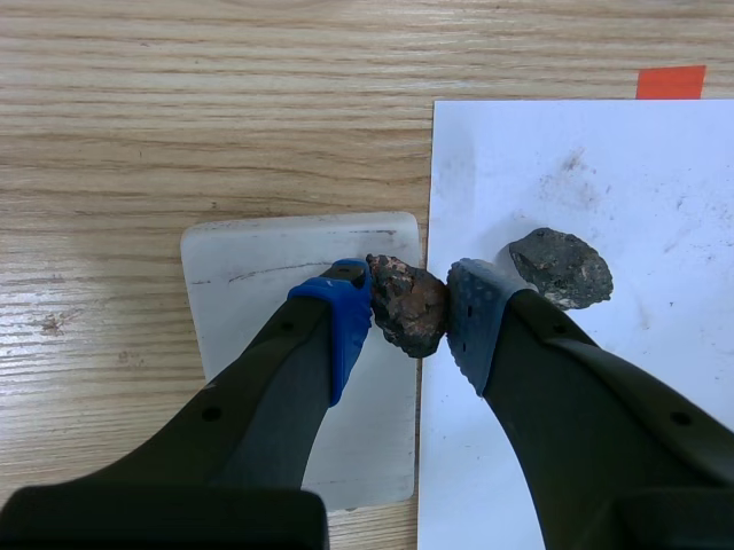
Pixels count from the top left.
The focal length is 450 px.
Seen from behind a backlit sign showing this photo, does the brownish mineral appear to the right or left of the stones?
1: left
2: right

2

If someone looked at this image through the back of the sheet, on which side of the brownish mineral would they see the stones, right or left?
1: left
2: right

1

